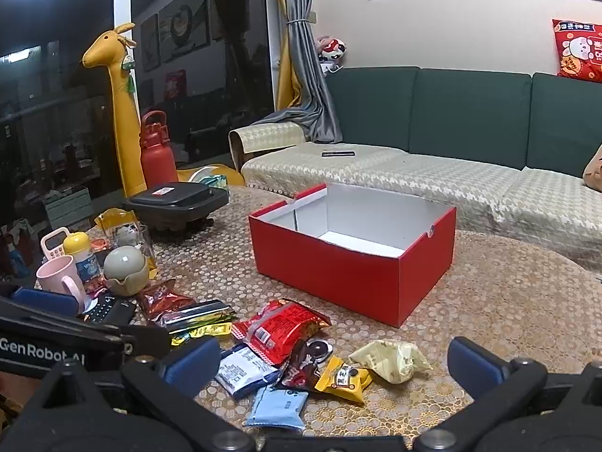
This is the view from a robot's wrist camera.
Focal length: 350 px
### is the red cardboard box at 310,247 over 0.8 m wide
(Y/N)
N

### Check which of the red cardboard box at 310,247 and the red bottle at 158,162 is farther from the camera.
The red bottle is further away.

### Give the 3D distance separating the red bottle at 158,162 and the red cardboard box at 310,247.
Roughly 651 mm.

